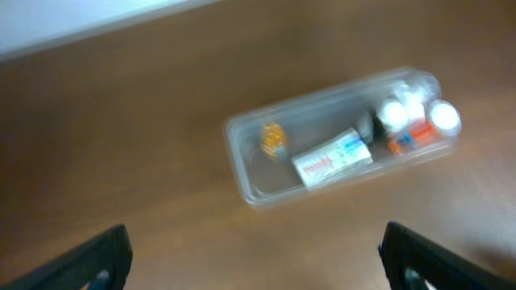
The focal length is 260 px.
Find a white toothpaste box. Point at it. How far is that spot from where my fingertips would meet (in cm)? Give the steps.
Where the fingertips would meet: at (256, 238), depth ≈ 9.5 cm
White toothpaste box: at (343, 153), depth ≈ 44.6 cm
Forward = object depth - fingertip depth = 44.6 - 9.5 = 35.1 cm
Right of the fingertips ≈ 14.4 cm
Down from the fingertips ≈ -2.1 cm
Total distance = √(forward² + right² + down²) = √(35.1² + 14.4² + (-2.1)²) = 38.0 cm
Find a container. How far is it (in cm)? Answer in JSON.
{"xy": [318, 115], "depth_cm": 43.4}
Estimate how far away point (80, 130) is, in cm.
51.7
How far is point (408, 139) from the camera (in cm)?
42.3
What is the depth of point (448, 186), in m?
0.455
